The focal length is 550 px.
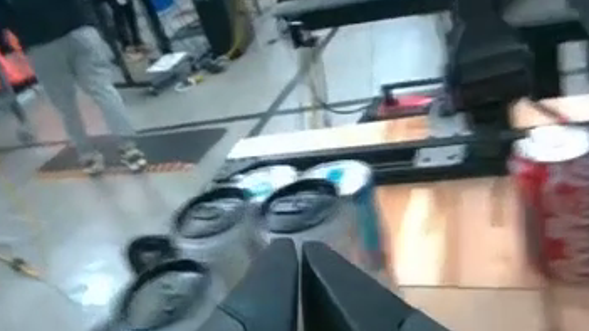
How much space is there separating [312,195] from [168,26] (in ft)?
16.27

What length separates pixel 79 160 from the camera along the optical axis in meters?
3.54

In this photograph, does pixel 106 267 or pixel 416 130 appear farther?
pixel 106 267

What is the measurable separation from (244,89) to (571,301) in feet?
11.29

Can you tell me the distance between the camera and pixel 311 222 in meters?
0.31

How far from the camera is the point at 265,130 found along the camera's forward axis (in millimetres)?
3130

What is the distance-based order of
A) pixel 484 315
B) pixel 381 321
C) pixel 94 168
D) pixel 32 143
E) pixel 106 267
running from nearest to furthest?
pixel 381 321, pixel 484 315, pixel 106 267, pixel 94 168, pixel 32 143

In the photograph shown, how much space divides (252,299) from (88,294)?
2.35 m

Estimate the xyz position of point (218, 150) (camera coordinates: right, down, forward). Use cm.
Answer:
(-43.3, -8.4, 304.9)

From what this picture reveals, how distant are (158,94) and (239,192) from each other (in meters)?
4.13

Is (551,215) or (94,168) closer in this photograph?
(551,215)

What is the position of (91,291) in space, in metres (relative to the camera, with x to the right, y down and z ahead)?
(-0.856, 0.530, 2.214)

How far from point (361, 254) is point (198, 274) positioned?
0.328 feet

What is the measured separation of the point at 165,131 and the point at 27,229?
1.08 m

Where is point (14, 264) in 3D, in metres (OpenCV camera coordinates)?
(-1.403, 0.496, 2.595)

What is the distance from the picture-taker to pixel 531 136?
1.502ft

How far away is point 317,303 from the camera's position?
86 mm

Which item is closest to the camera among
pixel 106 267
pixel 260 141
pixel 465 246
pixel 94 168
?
pixel 465 246

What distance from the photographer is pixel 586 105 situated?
2.341 ft

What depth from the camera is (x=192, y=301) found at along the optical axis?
275 millimetres

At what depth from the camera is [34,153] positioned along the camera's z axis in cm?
395.1

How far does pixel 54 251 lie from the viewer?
102.39 inches

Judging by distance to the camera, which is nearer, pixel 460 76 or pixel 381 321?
pixel 381 321
